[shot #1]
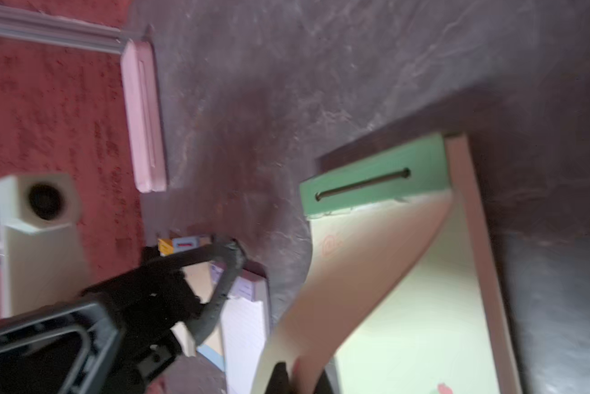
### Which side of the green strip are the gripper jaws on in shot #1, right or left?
Left

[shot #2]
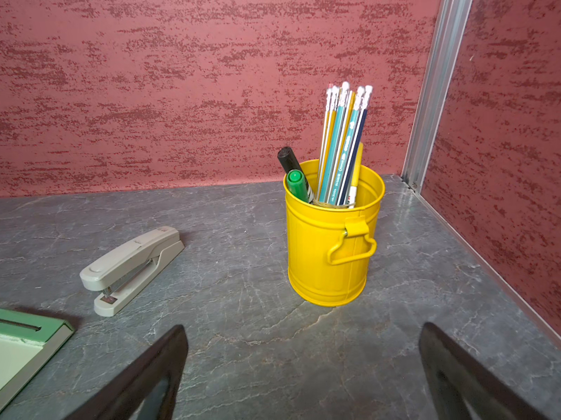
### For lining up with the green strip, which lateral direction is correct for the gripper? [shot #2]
Left

